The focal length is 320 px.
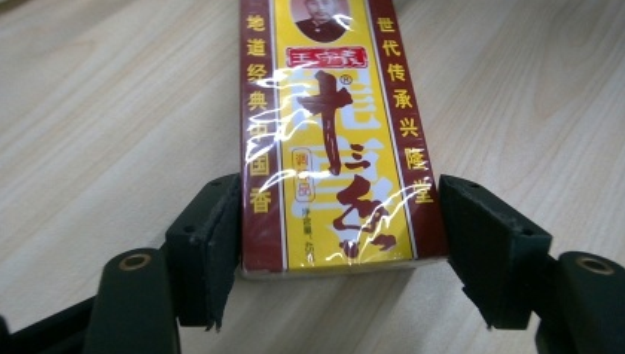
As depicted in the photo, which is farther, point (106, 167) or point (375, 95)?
point (106, 167)

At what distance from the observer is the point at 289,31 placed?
10.0 centimetres

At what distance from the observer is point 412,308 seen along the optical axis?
10.8 cm

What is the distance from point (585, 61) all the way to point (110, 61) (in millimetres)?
216

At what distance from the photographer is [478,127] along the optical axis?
0.14 meters

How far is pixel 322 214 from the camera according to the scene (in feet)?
0.26

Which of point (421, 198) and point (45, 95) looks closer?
point (421, 198)

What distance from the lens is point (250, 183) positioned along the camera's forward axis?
0.08m

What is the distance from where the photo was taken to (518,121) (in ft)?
0.46

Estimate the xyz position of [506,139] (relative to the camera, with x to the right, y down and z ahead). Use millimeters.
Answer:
(82, -16, 135)

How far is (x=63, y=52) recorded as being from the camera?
12.9 cm

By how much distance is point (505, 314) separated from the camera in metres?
0.07

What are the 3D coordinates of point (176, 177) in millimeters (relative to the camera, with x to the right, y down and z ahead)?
(-49, 0, 116)

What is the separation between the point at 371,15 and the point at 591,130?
11.5 cm

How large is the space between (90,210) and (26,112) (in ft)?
0.16

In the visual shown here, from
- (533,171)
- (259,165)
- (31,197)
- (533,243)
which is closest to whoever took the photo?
(533,243)

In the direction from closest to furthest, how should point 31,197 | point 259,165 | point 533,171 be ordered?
point 259,165 < point 31,197 < point 533,171

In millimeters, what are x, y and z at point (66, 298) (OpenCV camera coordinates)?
(-76, 38, 99)

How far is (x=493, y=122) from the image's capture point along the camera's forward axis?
13.8cm

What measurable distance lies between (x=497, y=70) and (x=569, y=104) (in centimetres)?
3.5

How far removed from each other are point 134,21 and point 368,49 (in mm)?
105

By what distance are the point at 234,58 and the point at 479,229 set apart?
113 mm

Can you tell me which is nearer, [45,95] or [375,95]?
[375,95]
